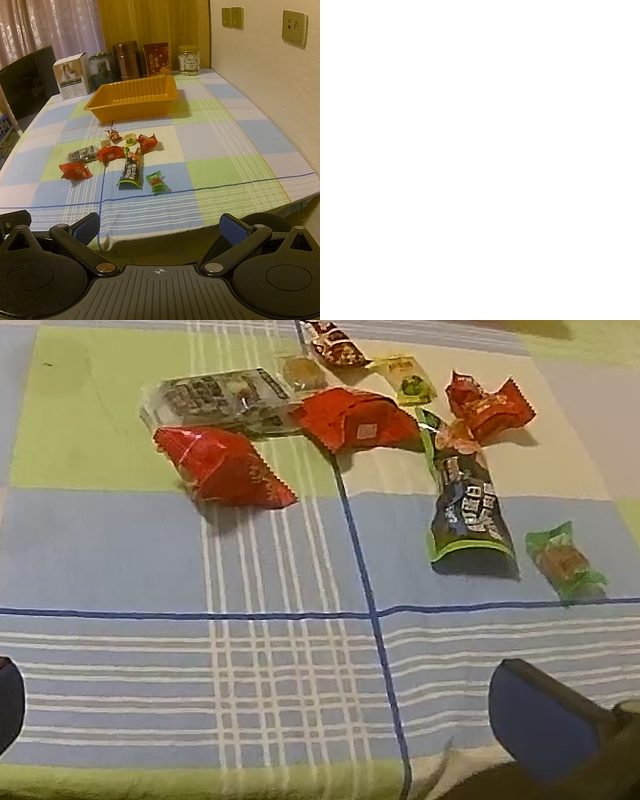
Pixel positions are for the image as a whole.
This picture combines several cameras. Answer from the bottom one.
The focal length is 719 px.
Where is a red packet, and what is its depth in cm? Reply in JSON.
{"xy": [224, 464], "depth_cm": 33.3}
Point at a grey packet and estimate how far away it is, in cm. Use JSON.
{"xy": [214, 401], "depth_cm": 38.3}
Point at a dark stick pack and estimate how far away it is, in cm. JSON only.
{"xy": [471, 512], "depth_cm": 35.8}
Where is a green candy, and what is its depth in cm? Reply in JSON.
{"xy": [564, 562], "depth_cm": 34.3}
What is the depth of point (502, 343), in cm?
50.7
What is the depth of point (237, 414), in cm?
38.2
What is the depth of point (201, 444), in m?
0.337
